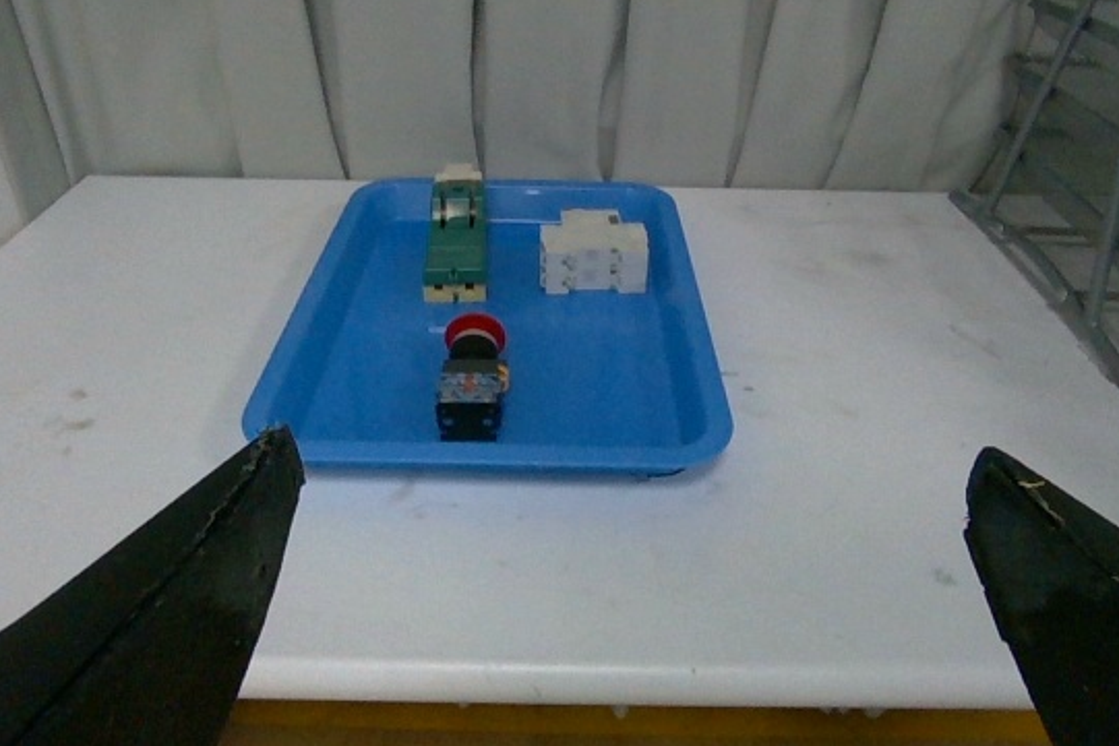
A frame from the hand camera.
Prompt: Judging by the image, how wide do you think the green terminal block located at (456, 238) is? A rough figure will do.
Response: It measures about 0.04m.

